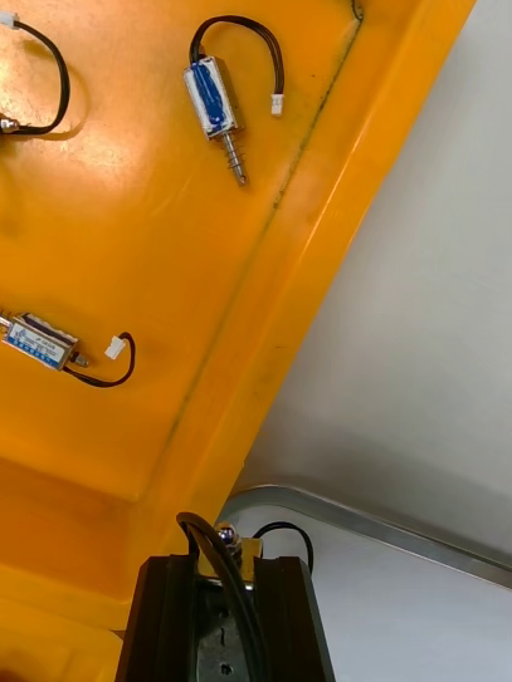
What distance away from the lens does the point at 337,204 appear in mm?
174

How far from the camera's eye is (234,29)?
0.709 ft

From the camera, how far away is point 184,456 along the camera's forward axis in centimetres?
22.0

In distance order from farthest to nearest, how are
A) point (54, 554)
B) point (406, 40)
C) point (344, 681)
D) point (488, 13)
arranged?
point (344, 681)
point (488, 13)
point (54, 554)
point (406, 40)

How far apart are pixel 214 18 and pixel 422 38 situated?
9.7 cm

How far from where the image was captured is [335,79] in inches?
8.97

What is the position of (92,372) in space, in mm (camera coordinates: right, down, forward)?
(-82, 16, 244)

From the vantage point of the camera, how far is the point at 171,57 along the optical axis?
215 mm

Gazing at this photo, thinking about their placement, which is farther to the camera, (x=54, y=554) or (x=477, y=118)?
(x=477, y=118)

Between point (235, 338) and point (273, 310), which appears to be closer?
point (273, 310)

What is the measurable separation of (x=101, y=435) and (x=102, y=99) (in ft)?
0.532

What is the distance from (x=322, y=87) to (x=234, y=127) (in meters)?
0.050

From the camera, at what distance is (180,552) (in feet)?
0.657

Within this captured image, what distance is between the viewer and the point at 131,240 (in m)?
0.232

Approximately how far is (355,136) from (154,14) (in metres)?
0.113

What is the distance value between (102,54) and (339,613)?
0.325m

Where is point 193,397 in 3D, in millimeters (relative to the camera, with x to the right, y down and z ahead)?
(-32, 29, 251)

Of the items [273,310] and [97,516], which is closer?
[273,310]

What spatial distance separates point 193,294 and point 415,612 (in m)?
0.238

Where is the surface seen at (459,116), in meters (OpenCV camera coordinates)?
(0.098, -0.108, 0.241)

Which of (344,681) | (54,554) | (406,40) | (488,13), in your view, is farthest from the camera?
(344,681)

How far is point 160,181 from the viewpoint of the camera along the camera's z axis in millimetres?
227

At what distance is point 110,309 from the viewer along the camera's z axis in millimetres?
238
